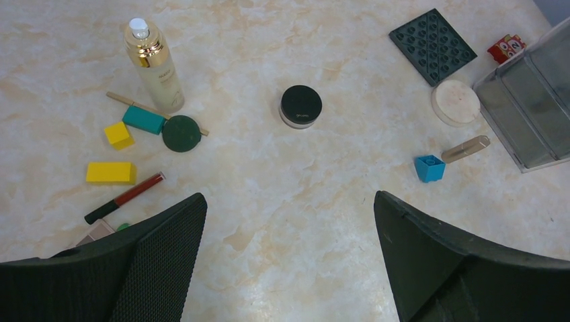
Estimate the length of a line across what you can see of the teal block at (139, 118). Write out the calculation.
Real size ~ 5.4 cm
Opposite edges: (125, 113), (162, 127)
Size in the image = sqrt((162 - 125)**2 + (127 - 113)**2) = 40 px
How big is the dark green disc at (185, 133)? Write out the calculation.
Real size ~ 5.1 cm
Opposite edges: (162, 133), (199, 133)
Size in the image = 199 - 162 = 37 px
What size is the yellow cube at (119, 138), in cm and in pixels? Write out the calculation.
Real size ~ 3.3 cm
Opposite edges: (113, 125), (124, 147)
Size in the image = sqrt((124 - 113)**2 + (147 - 125)**2) = 25 px
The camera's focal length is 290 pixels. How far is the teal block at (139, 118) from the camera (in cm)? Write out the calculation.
Distance = focal length * real size / size in the image = 290 * 5.4 / 40 = 39.1 cm
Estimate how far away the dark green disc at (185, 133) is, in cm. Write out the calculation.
Distance = focal length * real size / size in the image = 290 * 5.1 / 37 = 40.0 cm
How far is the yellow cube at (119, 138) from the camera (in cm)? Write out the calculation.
Distance = focal length * real size / size in the image = 290 * 3.3 / 25 = 38.3 cm
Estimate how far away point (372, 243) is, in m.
0.419
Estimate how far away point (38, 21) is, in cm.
42.9
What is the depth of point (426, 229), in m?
0.094
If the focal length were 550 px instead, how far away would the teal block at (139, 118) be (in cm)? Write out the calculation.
Distance = focal length * real size / size in the image = 550 * 5.4 / 40 = 74.2 cm
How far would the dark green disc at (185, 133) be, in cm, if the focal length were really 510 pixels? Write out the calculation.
Distance = focal length * real size / size in the image = 510 * 5.1 / 37 = 70.3 cm
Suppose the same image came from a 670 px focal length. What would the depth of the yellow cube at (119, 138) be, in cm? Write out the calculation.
Distance = focal length * real size / size in the image = 670 * 3.3 / 25 = 88.4 cm
